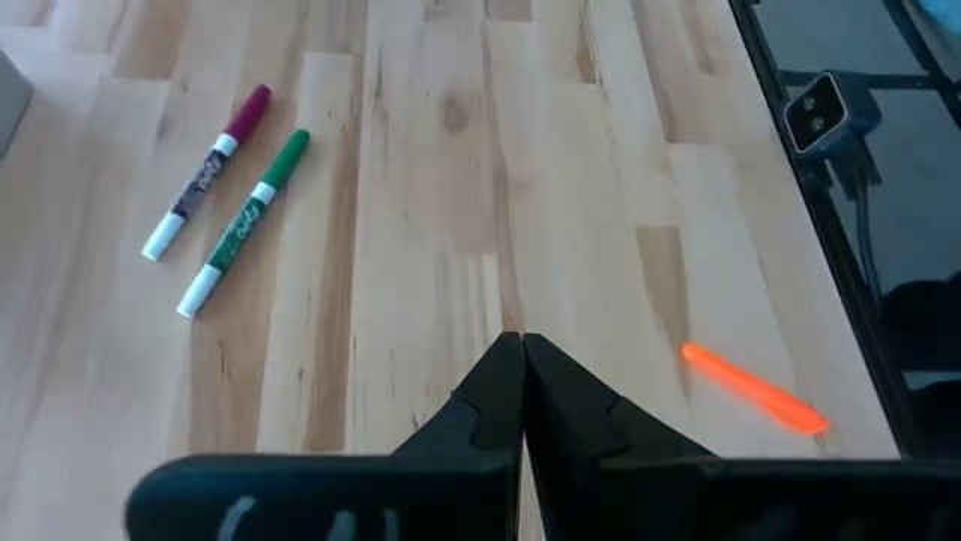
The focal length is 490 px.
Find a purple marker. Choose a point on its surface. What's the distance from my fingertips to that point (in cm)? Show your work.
Where the fingertips would meet: pixel (529, 360), depth ≈ 11.0 cm
Purple marker: pixel (245, 120), depth ≈ 32.0 cm
Forward = object depth − fingertip depth = 32.0 − 11.0 = 21.0 cm
Right of the fingertips ≈ -16.8 cm
Down from the fingertips ≈ -12.1 cm
Distance = √(forward² + right² + down²) = √(21.0² + (-16.8)² + (-12.1)²) = 29.5 cm
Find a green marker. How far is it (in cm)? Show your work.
Position in the image: (275, 179)
Opposite edges: (182, 314), (306, 132)
Size in pixels = √((306 − 182)² + (314 − 132)²) = 220 px
Physical size ≈ 13.7 cm
Distance from the camera = focal length × physical size / size in pixels = 490 × 13.7 / 220 = 30.5 cm
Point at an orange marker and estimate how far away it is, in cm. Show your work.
Position in the image: (783, 404)
Opposite edges: (686, 344), (821, 430)
Size in pixels = √((821 − 686)² + (430 − 344)²) = 160 px
Physical size ≈ 8.9 cm
Distance from the camera = focal length × physical size / size in pixels = 490 × 8.9 / 160 = 27.3 cm
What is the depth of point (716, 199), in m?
0.341
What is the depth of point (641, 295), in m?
0.305
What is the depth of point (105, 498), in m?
0.231
